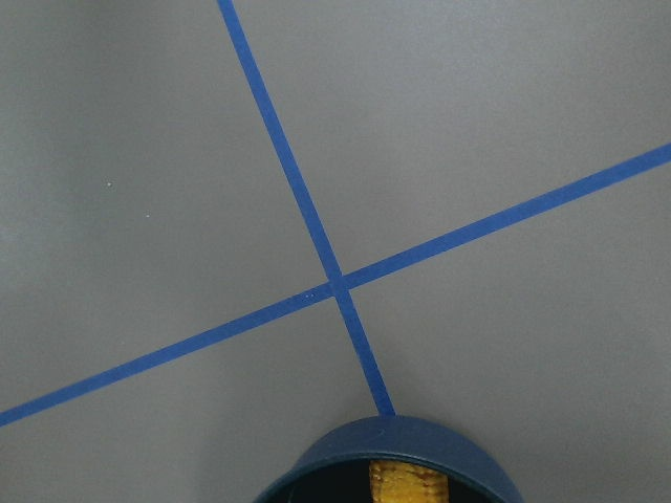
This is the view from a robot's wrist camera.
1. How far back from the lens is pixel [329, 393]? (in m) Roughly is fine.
I'd say 0.32 m.
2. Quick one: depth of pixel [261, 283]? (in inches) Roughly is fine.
Depth: 13 in.
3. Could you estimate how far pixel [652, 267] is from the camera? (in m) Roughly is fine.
The camera is 0.28 m from pixel [652, 267].
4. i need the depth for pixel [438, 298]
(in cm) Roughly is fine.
The depth is 31 cm.
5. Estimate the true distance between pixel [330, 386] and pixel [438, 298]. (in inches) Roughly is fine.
Around 4 in.
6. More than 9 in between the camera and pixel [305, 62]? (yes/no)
Yes
